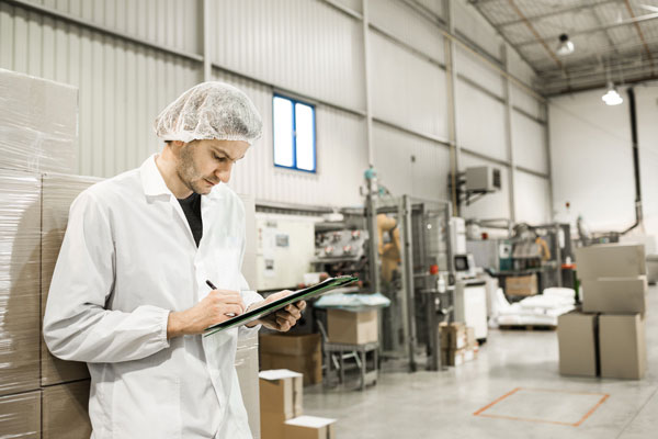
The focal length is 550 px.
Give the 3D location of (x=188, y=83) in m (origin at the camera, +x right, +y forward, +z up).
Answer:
(-1.44, 5.61, 1.38)

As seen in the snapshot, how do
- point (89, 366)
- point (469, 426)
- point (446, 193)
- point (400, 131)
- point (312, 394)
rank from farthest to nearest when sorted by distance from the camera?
point (446, 193) → point (400, 131) → point (312, 394) → point (469, 426) → point (89, 366)

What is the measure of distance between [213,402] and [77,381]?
367 millimetres

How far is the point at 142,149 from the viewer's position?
510cm

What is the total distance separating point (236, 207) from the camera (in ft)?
5.18

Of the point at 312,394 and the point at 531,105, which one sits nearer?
the point at 312,394

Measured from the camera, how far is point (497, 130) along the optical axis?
12844 mm

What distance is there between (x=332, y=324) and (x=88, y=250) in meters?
4.36

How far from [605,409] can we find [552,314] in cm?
443

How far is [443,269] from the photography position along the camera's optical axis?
6.65m

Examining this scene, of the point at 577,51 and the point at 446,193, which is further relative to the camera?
the point at 577,51

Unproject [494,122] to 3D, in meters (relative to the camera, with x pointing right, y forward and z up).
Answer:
(3.81, 12.66, 2.24)

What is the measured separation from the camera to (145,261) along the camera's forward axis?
1.29 m

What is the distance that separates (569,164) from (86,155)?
14393 mm

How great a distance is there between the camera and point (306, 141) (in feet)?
23.0

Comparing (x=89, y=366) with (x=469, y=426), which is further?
(x=469, y=426)

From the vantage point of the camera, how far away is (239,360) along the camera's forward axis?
6.36 feet

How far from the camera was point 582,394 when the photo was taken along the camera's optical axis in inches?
183

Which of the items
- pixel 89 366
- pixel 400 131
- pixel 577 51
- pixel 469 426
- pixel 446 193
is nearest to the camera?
pixel 89 366

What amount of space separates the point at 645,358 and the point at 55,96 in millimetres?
5640

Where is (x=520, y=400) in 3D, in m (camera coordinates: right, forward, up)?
(1.61, 4.61, -1.52)

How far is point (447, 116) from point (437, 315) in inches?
217

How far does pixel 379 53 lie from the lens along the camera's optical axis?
8.55m
